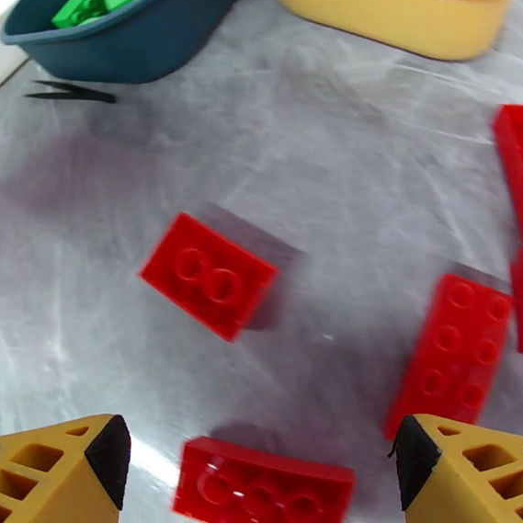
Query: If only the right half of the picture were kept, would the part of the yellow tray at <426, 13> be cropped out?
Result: no
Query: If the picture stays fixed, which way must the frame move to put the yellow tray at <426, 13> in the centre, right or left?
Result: right
